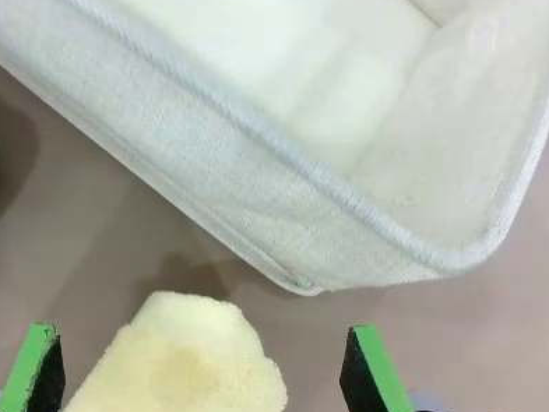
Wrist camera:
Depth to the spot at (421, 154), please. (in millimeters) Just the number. 234
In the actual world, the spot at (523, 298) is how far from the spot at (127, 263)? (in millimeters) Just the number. 260
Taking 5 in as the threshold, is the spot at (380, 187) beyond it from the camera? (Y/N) Y.
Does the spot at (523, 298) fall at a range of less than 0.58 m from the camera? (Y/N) Y.
